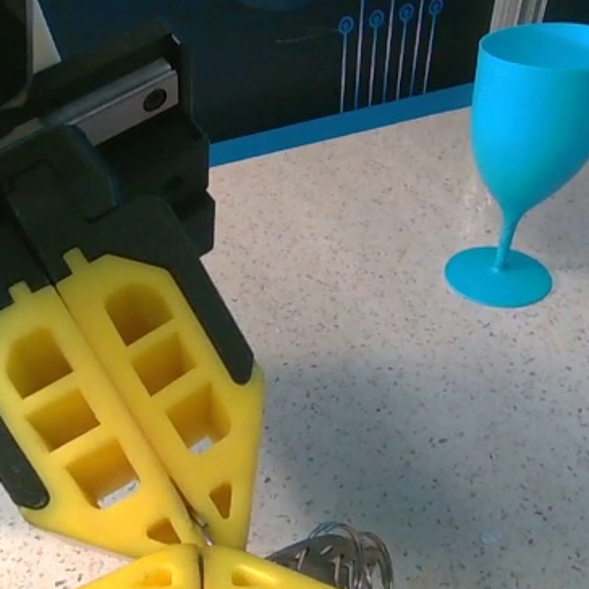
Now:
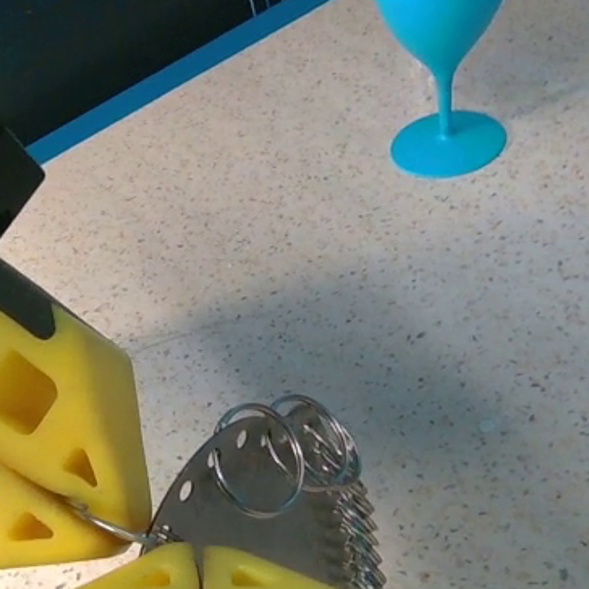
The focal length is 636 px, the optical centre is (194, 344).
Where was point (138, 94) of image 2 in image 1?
[219, 152]
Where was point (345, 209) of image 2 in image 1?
[393, 309]
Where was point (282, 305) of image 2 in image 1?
[319, 379]
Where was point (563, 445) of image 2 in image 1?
[555, 574]
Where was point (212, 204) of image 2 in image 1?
[271, 271]
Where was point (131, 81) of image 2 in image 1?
[216, 139]
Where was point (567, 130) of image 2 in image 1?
out of view
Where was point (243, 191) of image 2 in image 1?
[302, 267]
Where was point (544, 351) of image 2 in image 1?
[552, 485]
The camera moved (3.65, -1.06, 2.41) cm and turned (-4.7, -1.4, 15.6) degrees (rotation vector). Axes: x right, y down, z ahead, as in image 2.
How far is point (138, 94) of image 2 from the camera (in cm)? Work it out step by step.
In image 1: (219, 152)
Lens distortion: small
Corrected for the turn = (219, 152) rotated by (4.7, 1.4, -15.6) degrees = (174, 92)
Parallax in x = 174 - 138 = 36 px
Pixels from centre = 174 - 194 = -20 px
Depth = (focal length * move right - pixels from centre * move ahead) / parallax = (636 * 3.65 - (-20) * 2.41) / 36 = (2321.4 - (-48.2)) / 36 = 2369.6 / 36 = 65.8 cm
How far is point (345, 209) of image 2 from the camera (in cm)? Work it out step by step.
In image 1: (393, 309)
Lens distortion: small
Corrected for the turn = (393, 309) rotated by (4.7, 1.4, -15.6) degrees = (388, 201)
Parallax in x = 388 - 345 = 43 px
Pixels from centre = 388 - 194 = 194 px
Depth = (focal length * move right - pixels from centre * move ahead) / parallax = (636 * 3.65 - 194 * 2.41) / 43 = (2321.4 - 467.54) / 43 = 1853.86 / 43 = 43.1 cm
